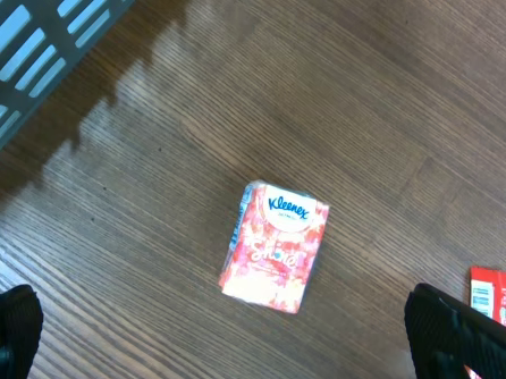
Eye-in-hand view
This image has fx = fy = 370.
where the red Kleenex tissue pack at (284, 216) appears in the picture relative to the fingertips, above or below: Above
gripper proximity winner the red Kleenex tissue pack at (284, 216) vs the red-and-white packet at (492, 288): The red Kleenex tissue pack
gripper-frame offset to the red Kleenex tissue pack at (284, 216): 3.8 cm right, 5.5 cm down, 13.0 cm forward
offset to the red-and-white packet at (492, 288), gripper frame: 21.0 cm right, 13.4 cm down, 14.8 cm forward
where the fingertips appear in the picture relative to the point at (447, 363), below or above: Above
